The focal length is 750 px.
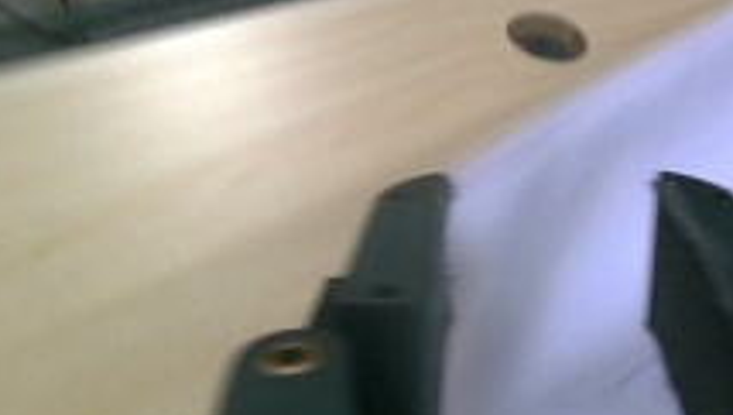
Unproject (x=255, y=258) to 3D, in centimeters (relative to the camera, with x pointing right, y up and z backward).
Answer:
(-4.3, -2.0, -30.7)

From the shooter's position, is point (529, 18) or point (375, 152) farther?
point (529, 18)

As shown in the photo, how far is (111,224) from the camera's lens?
31.4 centimetres

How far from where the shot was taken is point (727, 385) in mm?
72

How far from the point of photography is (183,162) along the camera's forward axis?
340mm

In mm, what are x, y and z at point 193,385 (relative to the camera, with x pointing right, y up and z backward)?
(-58, -61, -269)

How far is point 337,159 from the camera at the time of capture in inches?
13.69

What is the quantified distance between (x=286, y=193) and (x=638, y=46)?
242 millimetres

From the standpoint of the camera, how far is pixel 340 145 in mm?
354

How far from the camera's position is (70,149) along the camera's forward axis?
1.116 ft

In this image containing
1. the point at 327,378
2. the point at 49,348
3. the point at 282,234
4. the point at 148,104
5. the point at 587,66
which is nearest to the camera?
the point at 327,378

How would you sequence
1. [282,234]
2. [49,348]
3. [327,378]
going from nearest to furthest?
[327,378]
[49,348]
[282,234]

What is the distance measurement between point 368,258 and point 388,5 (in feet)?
1.217

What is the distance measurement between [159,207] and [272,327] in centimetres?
7.6

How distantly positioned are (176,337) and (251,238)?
52 millimetres

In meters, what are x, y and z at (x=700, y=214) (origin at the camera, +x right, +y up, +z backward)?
(0.041, -0.001, -0.088)

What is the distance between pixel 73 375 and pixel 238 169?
0.359 feet

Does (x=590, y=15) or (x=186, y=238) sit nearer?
(x=186, y=238)

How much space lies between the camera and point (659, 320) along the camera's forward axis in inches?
3.64

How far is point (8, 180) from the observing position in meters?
0.326

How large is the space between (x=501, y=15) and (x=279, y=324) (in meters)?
0.248

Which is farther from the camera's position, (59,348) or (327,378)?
(59,348)

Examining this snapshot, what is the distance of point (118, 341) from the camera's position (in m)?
0.279
